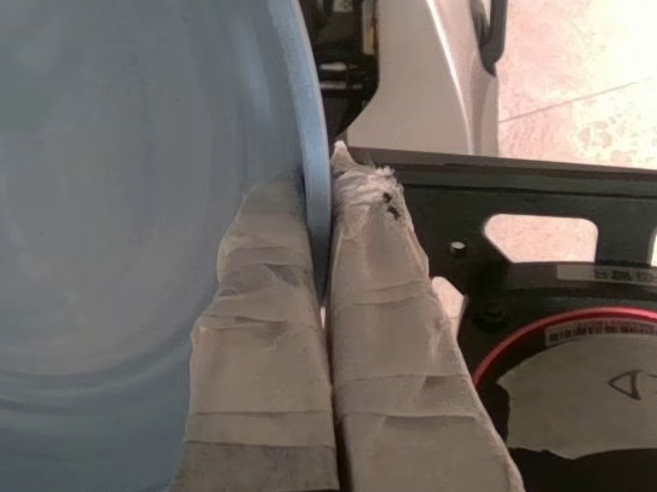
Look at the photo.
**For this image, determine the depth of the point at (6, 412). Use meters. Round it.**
Maybe 0.20 m.

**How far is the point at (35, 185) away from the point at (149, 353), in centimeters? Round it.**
About 5 cm.

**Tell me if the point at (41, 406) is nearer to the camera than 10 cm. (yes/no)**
no

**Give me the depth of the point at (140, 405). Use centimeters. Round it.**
18 cm.

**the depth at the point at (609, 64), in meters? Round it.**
1.09 m, roughly.

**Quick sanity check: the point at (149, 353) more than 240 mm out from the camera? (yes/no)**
no

